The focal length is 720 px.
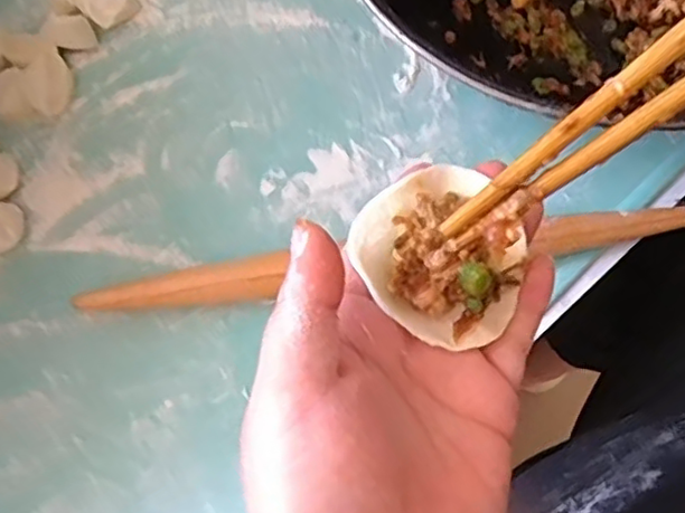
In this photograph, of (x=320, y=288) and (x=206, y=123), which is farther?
(x=206, y=123)

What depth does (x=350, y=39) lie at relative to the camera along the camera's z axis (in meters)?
0.44

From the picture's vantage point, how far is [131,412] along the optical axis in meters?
0.38

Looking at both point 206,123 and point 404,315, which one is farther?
point 206,123

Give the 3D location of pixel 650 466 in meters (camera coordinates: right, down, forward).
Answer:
(0.136, 0.093, 0.302)

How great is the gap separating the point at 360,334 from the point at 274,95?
0.823 ft

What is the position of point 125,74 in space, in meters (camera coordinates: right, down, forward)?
(-0.127, -0.108, 0.444)

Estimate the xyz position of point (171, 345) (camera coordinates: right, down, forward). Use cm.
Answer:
(-9.0, 4.8, 39.1)

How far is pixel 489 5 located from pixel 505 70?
0.05 metres

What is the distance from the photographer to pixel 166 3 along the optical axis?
18.01 inches

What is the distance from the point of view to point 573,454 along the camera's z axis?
338 mm

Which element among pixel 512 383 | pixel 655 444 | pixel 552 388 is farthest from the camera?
pixel 552 388

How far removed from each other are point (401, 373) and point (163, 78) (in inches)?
11.46

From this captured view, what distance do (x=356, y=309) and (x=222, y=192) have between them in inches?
8.43

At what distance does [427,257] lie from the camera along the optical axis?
0.727 ft

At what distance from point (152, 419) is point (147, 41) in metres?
0.23

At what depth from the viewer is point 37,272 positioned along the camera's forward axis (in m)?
0.41

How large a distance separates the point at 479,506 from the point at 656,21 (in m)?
0.34

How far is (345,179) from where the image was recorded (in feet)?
1.35

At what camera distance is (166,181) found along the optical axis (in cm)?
42.0

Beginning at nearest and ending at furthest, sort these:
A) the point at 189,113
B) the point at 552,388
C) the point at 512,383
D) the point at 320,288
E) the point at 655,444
the point at 320,288, the point at 512,383, the point at 655,444, the point at 189,113, the point at 552,388

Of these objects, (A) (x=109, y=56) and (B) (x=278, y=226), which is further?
(A) (x=109, y=56)

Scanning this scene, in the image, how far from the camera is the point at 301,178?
0.41 meters
